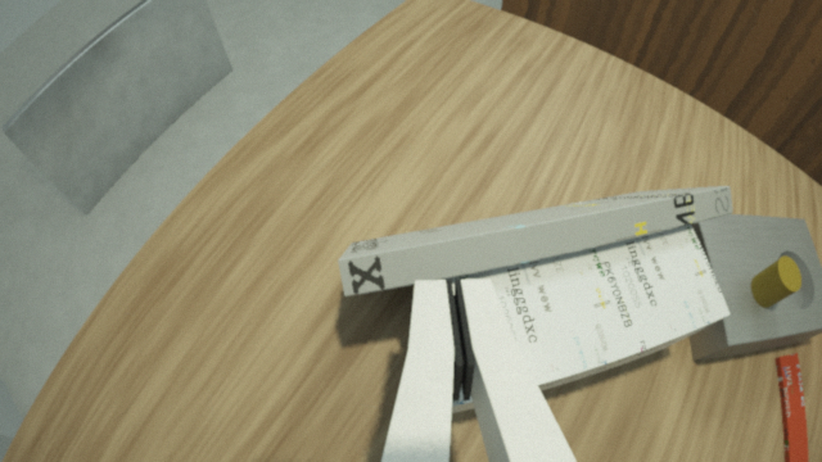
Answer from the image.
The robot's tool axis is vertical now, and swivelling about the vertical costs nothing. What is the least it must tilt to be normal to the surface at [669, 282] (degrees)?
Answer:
approx. 0 degrees
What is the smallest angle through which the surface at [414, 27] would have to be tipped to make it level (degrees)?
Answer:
approx. 0 degrees
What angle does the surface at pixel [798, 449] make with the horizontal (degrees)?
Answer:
approx. 0 degrees
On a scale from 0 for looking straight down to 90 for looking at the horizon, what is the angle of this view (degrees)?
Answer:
approx. 29 degrees
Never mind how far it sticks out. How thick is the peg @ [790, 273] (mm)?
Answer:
approx. 19 mm
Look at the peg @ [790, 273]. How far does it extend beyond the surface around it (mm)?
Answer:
approx. 22 mm
